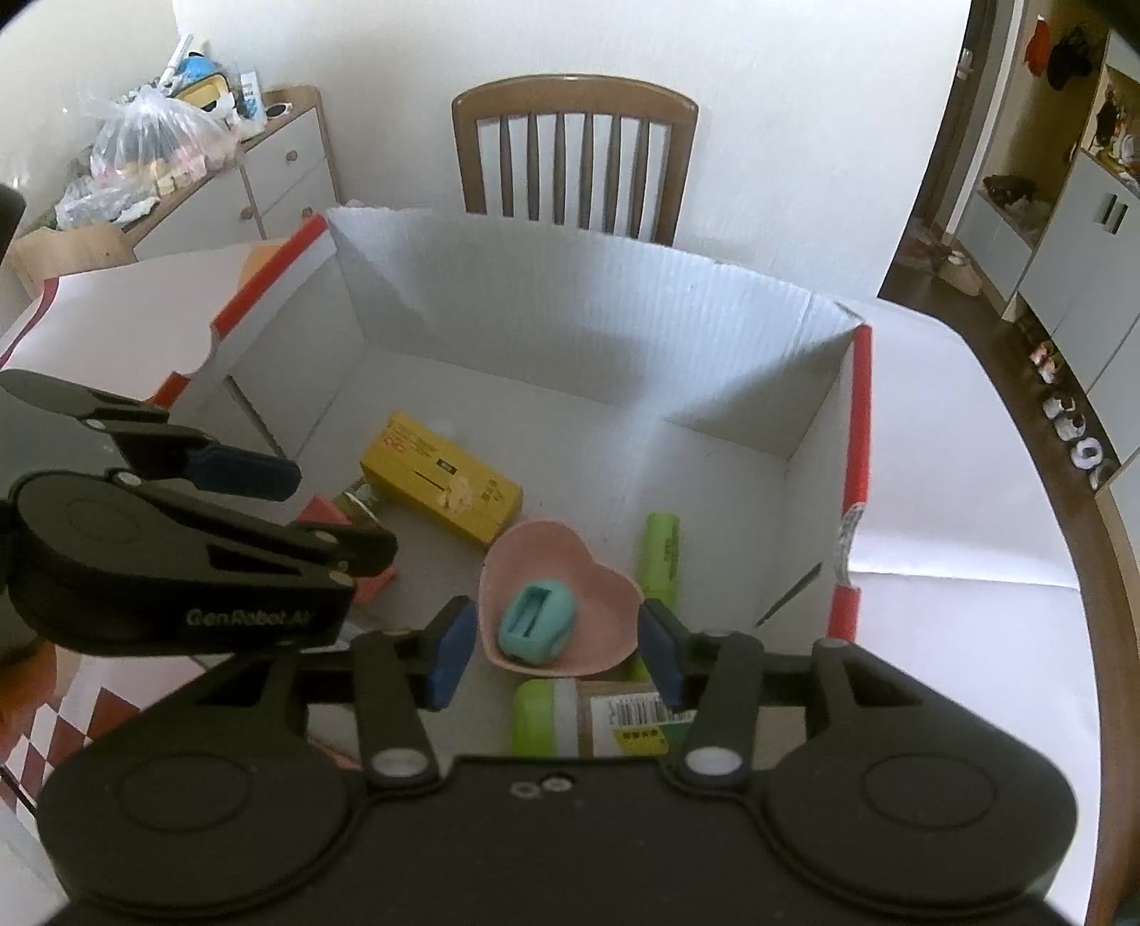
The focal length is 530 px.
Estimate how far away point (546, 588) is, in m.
0.220
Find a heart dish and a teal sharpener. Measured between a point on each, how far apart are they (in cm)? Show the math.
Heart dish: at (603, 607), depth ≈ 22.1 cm
Teal sharpener: at (536, 622), depth ≈ 21.4 cm
Difference in the image plane ≈ 2.9 cm
Depth difference = 22.1 - 21.4 = 0.7 cm
Total distance = sqrt(difference in the image plane^2 + depth difference^2) = sqrt(2.9^2 + 0.7^2) = 3.0 cm
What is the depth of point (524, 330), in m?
0.272
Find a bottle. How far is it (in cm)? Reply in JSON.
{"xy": [599, 716], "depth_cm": 17.5}
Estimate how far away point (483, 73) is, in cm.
77.6
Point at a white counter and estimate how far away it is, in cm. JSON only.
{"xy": [948, 442], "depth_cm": 30.3}
